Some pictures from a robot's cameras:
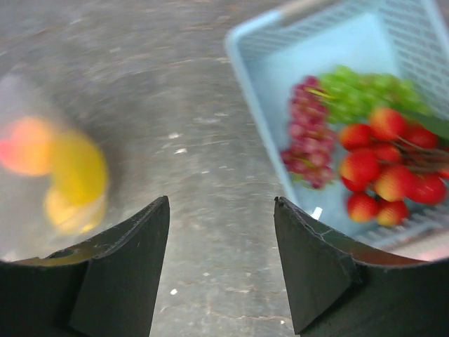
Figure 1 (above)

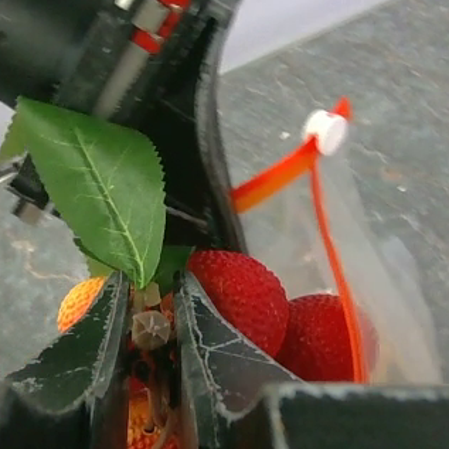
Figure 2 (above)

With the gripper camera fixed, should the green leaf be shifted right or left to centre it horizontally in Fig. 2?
Right

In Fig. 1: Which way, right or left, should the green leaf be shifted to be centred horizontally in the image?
Left

